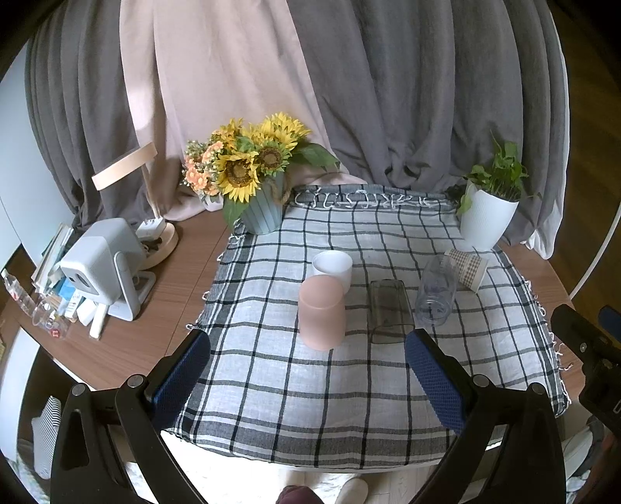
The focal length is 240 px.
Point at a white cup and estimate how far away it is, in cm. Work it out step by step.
Location: (335, 263)
Edges: (315, 256), (351, 276)
Size in the image = √((351 - 315)² + (276 - 256)²) = 41 px
True size ≈ 7.2 cm
Distance from the camera = focal length · true size / size in the image = 240 · 7.2 / 41 = 42.1 cm
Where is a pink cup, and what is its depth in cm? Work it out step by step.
Location: (320, 301)
Edges: (298, 312), (345, 312)
Size in the image = 345 - 298 = 47 px
True size ≈ 6.1 cm
Distance from the camera = focal length · true size / size in the image = 240 · 6.1 / 47 = 31.1 cm
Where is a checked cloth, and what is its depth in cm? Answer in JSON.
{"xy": [268, 397], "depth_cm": 29.8}
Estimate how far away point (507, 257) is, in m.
0.436
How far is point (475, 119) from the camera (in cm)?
39.9
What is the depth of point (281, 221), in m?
0.590
